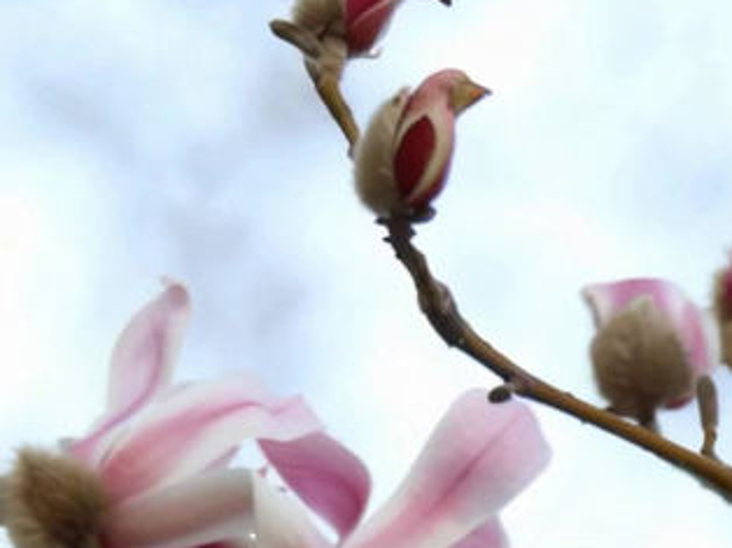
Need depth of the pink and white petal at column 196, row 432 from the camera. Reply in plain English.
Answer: Seen from the camera, the pink and white petal at column 196, row 432 lies at a depth of 85.6 centimetres.
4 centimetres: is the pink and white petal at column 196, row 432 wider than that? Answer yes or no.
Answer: no
